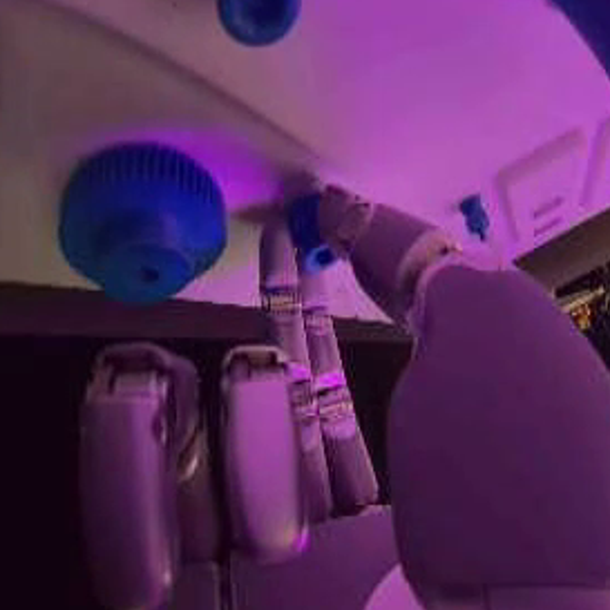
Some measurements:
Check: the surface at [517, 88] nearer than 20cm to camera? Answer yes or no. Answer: yes
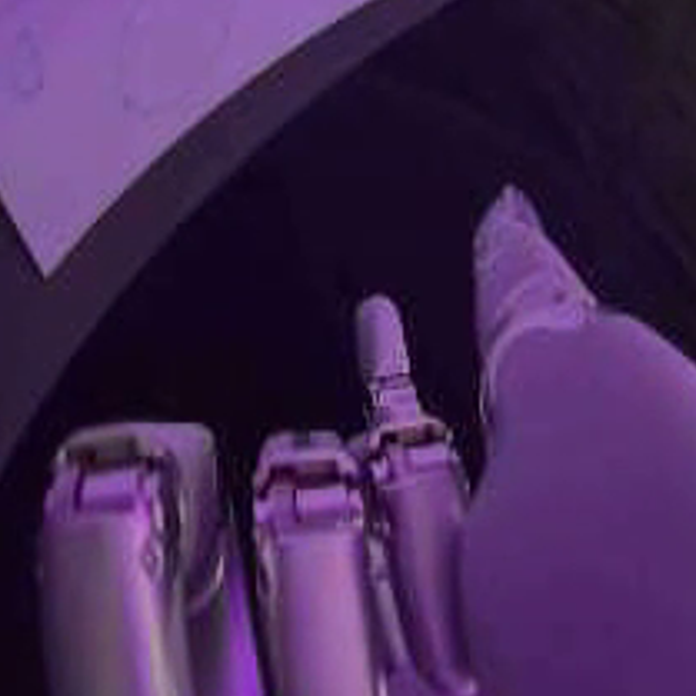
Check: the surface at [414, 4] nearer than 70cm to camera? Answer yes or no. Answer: yes
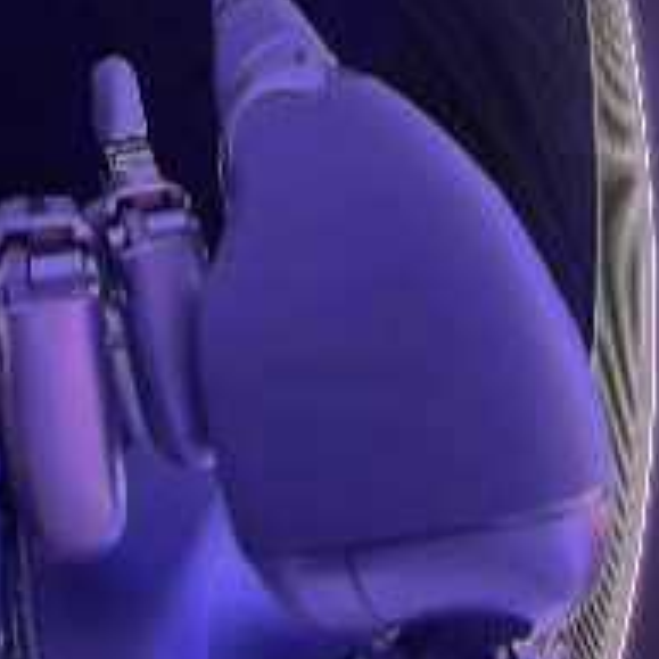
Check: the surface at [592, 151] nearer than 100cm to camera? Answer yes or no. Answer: no
